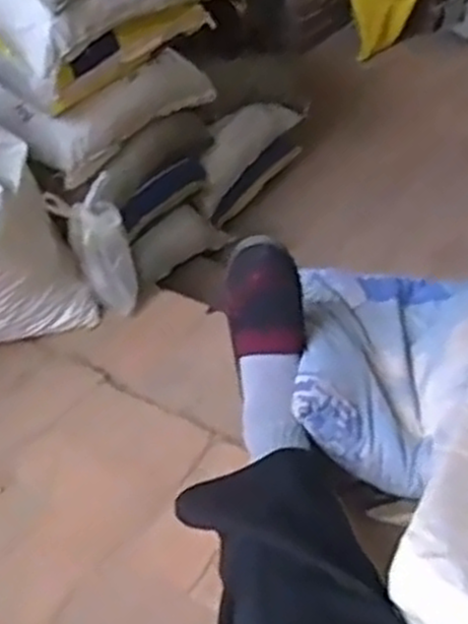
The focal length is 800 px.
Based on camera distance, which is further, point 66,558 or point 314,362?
point 66,558

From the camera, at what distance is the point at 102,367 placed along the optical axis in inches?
54.91

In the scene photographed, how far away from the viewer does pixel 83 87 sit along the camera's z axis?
1404 mm

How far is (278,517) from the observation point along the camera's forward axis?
2.295 ft

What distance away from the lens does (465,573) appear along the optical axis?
1.958 ft

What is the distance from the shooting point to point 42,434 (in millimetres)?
1288

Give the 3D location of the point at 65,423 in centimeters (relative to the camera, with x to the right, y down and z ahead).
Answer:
(-26.3, 17.1, 130.0)

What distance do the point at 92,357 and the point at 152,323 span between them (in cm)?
12.5

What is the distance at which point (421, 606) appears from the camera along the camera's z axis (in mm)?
605

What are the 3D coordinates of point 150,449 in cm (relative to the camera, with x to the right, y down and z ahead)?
(-12.5, 20.6, 125.1)

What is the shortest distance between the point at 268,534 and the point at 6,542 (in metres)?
0.561

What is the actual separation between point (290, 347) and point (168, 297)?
67.3 centimetres

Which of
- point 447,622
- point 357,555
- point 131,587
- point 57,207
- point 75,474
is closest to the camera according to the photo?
point 447,622

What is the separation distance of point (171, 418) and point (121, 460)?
0.106 meters

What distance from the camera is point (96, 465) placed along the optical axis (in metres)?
1.230

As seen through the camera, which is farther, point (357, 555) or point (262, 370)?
point (262, 370)

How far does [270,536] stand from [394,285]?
487mm

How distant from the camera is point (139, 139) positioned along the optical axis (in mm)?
1573

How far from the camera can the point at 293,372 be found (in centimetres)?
89.6

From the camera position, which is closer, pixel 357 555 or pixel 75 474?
pixel 357 555

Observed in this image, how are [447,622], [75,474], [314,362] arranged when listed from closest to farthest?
[447,622], [314,362], [75,474]

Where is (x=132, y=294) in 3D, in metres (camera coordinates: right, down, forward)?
(-0.185, -0.036, 1.480)

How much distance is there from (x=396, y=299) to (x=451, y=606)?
519 mm
